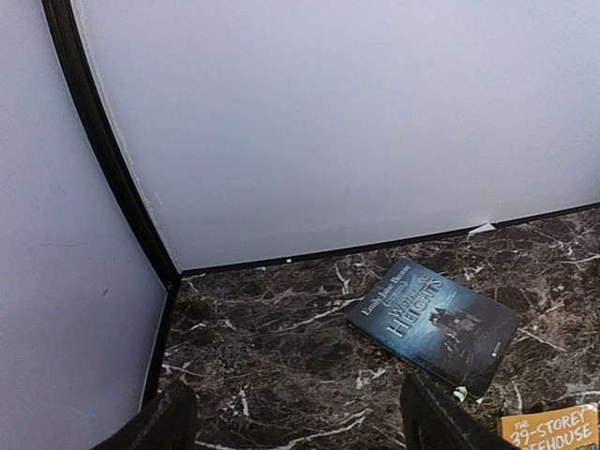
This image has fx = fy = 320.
Input: Work out how far left or right the dark-blue book is from the claw.
A. 187 mm left B. 187 mm right
Output: B.
Input: At what distance from the camera does the dark-blue book appear?
A. 394 mm B. 247 mm
Output: A.
